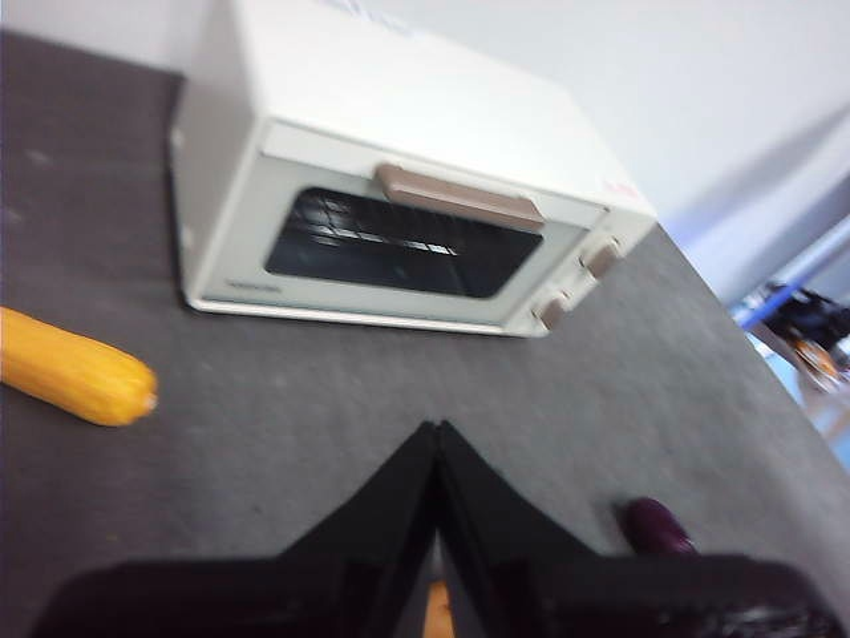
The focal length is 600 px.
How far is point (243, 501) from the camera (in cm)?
39.7
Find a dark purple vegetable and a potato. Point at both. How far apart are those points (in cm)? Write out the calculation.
Dark purple vegetable: at (658, 525), depth ≈ 53.0 cm
Potato: at (437, 613), depth ≈ 38.6 cm
Difference across the image ≈ 19.3 cm
Depth difference = 53.0 - 38.6 = 14.4 cm
Total distance = sqrt(difference across the image^2 + depth difference^2) = sqrt(19.3^2 + 14.4^2) = 24.1 cm
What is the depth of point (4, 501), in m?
0.331
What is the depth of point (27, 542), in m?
0.324
